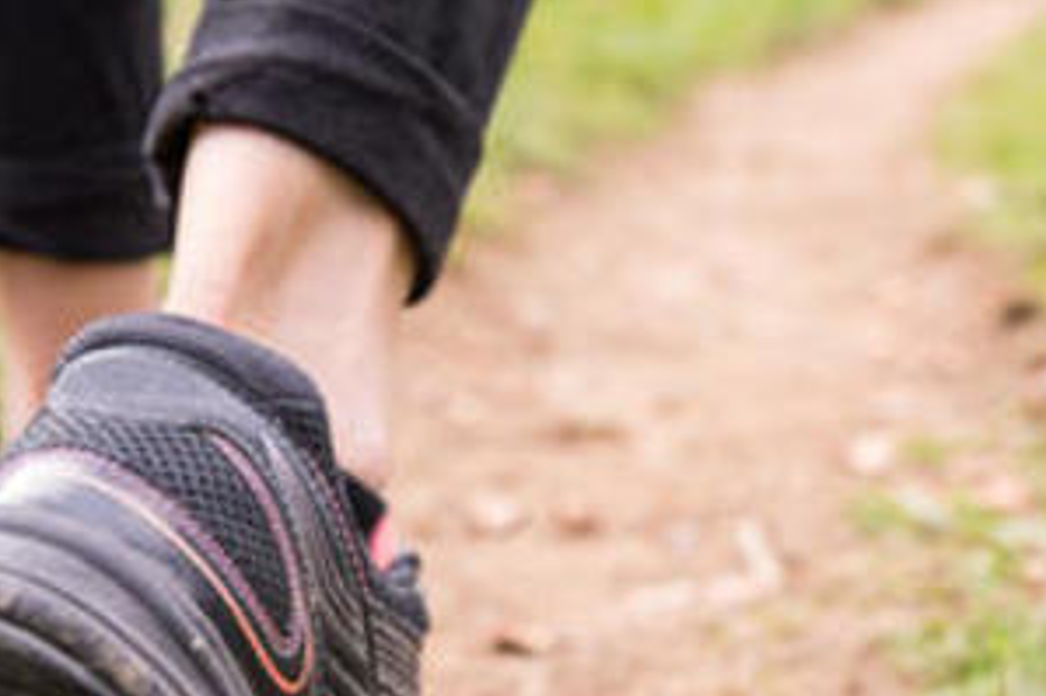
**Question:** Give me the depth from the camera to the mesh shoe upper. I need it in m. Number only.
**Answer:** 0.507

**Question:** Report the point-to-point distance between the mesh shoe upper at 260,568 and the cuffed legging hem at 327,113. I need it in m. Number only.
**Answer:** 0.118

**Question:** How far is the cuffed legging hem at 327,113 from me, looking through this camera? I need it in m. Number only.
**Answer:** 0.516

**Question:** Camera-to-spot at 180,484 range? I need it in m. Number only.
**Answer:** 0.493

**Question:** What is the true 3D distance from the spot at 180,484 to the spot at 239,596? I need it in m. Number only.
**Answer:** 0.031

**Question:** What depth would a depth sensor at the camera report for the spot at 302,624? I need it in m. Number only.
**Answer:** 0.521

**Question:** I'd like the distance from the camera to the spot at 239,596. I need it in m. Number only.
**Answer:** 0.499

